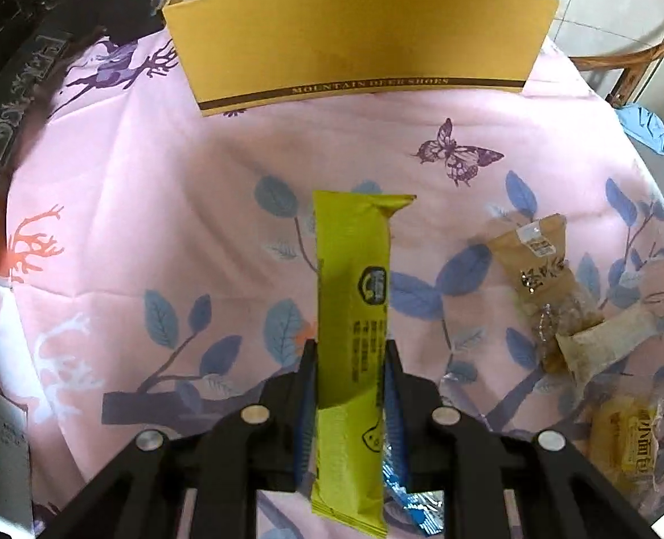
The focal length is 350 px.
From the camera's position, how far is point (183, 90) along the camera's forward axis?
1.030ft

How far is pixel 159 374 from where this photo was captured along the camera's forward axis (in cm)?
20.5

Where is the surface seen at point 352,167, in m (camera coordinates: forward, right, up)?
(0.261, 0.016, 0.078)

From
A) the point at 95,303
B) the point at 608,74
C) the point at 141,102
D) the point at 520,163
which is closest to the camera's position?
the point at 95,303

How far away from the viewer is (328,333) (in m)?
0.104

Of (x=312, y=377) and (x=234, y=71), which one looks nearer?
(x=312, y=377)

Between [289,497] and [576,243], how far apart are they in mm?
274

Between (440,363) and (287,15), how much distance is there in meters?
0.265

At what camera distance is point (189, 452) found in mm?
70

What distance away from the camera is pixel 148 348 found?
213mm

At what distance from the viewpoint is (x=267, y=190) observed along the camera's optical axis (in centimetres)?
25.6

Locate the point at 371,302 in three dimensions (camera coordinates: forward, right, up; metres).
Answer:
(0.103, 0.012, -0.010)

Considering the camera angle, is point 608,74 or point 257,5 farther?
point 608,74

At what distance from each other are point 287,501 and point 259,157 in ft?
0.816

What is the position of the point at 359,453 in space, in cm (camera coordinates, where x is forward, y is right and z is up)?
(11.1, 0.9, -6.5)

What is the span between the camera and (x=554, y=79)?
305mm

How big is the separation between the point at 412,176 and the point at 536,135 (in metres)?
0.142

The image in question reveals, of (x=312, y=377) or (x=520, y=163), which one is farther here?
(x=520, y=163)

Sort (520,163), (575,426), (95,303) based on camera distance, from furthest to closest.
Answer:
(520,163) > (95,303) > (575,426)

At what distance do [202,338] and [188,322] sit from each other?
1.6 cm

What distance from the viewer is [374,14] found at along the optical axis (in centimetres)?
21.3

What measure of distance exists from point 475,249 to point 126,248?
0.264 m

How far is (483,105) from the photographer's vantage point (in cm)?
28.4
